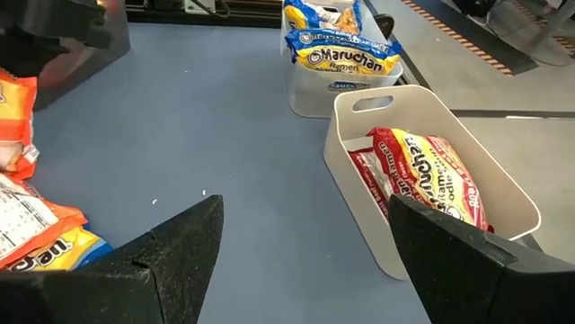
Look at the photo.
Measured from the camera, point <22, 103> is 10.0 in away.
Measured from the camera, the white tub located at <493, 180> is 11.4 in away.
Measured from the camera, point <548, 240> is 50.1 in away.
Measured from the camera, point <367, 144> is 14.7 in away.
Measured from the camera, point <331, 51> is 13.2 in away.
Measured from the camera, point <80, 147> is 12.6 in away.
